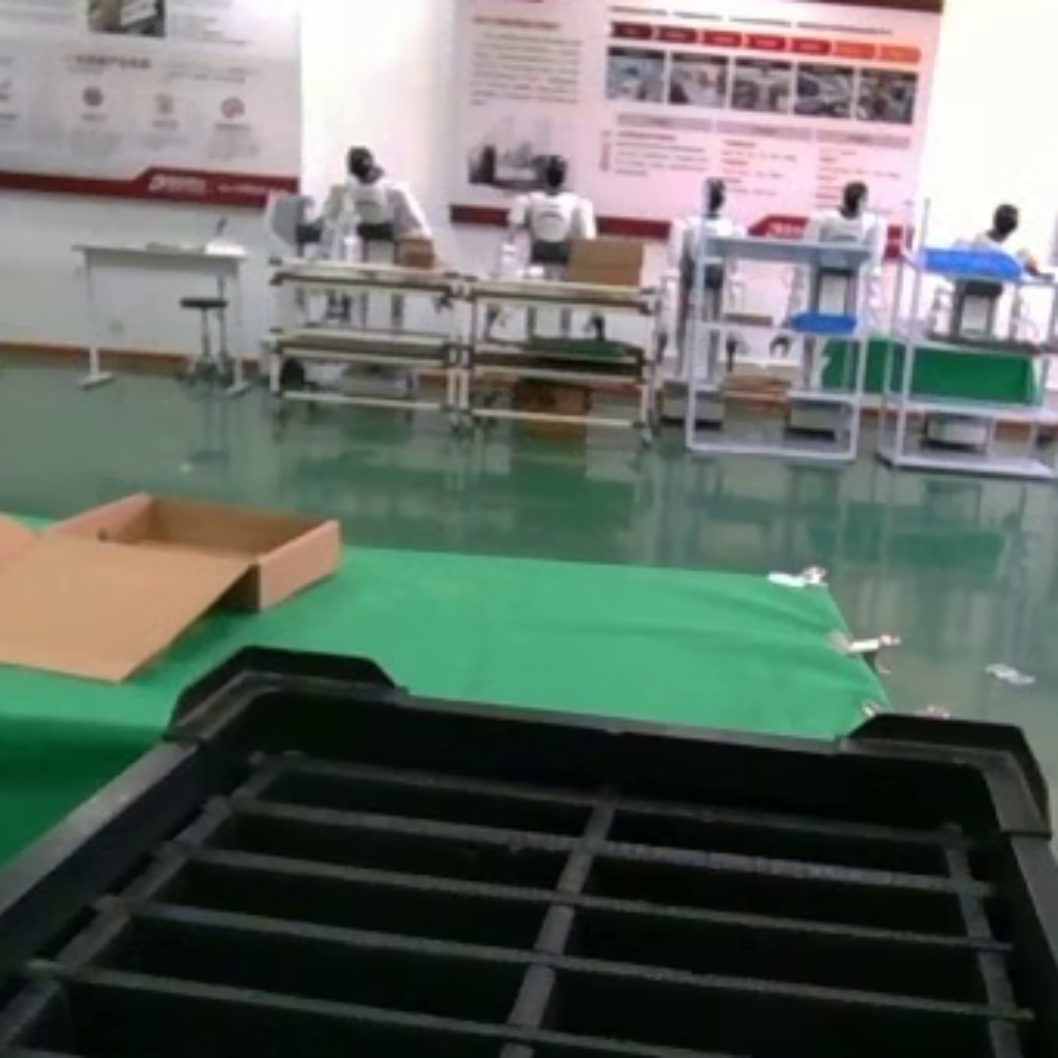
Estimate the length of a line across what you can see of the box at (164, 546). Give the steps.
Actual size ≈ 28.1 cm
Opposite edges: (51, 531), (334, 570)
Size in the image = √((334 − 51)² + (570 − 531)²) = 286 px
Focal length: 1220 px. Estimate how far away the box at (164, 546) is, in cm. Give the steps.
Depth = focal length × actual size / size in the image = 1220 × 28.1 / 286 = 119.9 cm
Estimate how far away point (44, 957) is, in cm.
35.3
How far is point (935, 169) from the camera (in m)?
7.418
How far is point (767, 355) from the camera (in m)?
6.965
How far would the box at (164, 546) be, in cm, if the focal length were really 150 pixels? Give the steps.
Depth = focal length × actual size / size in the image = 150 × 28.1 / 286 = 14.7 cm
